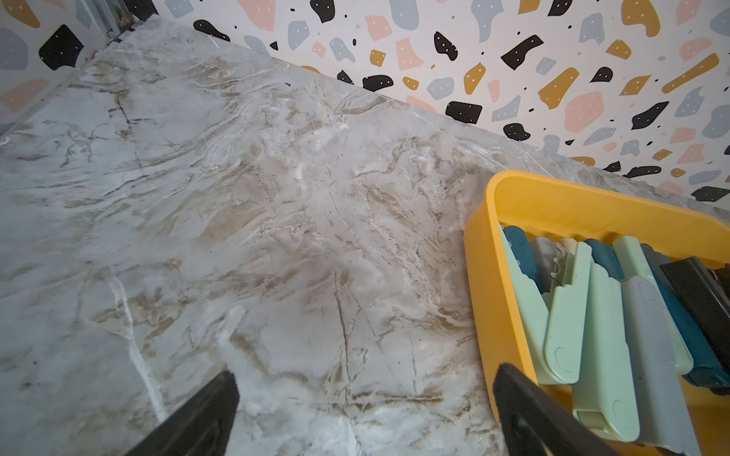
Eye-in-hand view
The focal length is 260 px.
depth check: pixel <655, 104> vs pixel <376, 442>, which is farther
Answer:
Pixel <655, 104>.
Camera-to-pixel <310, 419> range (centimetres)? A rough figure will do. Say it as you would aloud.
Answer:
Nineteen centimetres.
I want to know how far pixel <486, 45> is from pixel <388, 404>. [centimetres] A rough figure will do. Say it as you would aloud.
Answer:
Forty-one centimetres.
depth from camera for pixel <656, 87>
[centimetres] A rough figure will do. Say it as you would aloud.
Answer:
Thirty-five centimetres.
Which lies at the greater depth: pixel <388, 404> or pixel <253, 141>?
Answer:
Pixel <253, 141>.
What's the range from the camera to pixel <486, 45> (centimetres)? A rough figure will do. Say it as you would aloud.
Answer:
Thirty-four centimetres.
